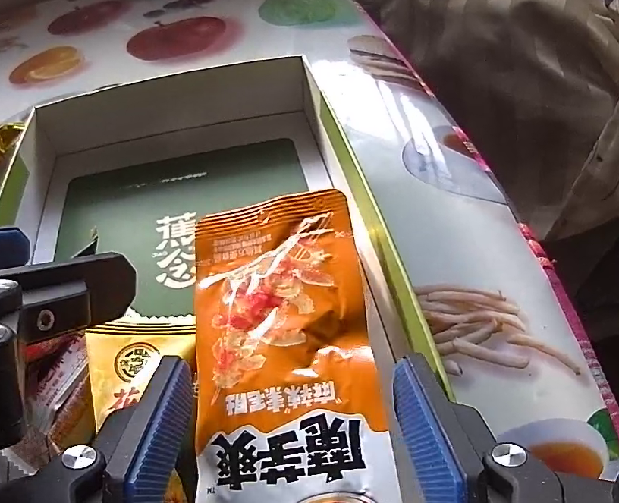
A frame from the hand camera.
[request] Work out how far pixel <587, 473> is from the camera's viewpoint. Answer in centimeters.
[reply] I'd say 12.4 cm.
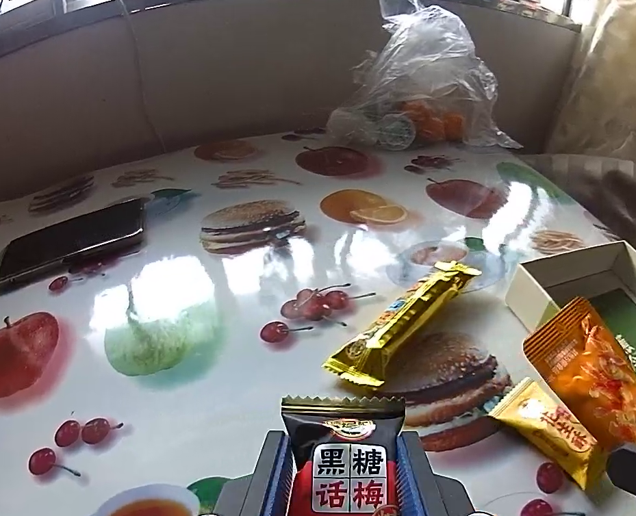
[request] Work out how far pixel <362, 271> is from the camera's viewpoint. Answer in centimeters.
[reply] I'd say 32.5 cm.
